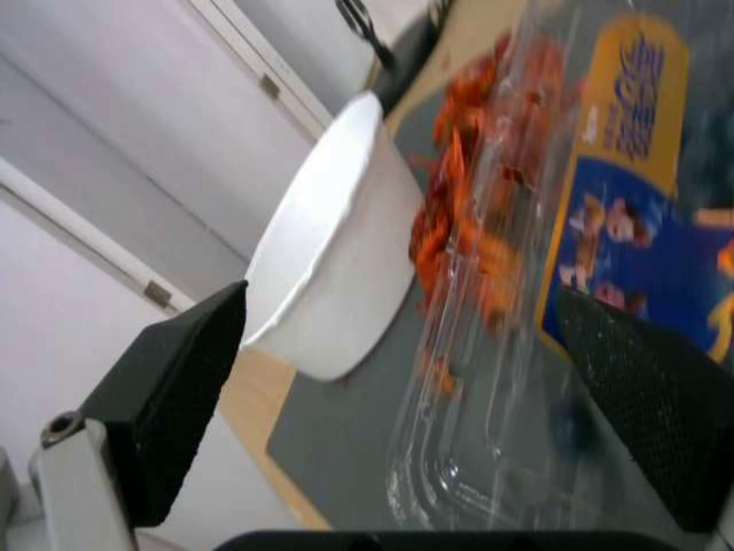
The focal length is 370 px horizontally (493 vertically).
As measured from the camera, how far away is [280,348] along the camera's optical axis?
30.7 centimetres

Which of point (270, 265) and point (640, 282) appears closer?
point (640, 282)

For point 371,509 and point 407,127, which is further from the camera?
point 407,127

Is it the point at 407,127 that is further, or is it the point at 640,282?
the point at 407,127

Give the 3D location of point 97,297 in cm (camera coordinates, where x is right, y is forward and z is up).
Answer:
(-47.5, 64.4, -2.1)

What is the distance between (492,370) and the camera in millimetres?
224

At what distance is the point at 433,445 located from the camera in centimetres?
23.5

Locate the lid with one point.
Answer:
[612,192]

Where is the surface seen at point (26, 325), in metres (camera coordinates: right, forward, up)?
(-0.583, 0.627, -0.056)

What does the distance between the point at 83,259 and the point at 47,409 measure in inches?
9.18

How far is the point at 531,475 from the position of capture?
18.1 centimetres

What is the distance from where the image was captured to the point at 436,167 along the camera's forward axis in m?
0.343

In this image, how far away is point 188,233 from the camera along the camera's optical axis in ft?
2.932

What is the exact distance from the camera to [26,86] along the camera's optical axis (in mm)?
815

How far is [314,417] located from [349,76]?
756mm

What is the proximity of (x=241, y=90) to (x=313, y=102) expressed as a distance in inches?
6.47

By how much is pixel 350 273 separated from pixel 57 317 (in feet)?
2.070

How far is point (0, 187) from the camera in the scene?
597mm
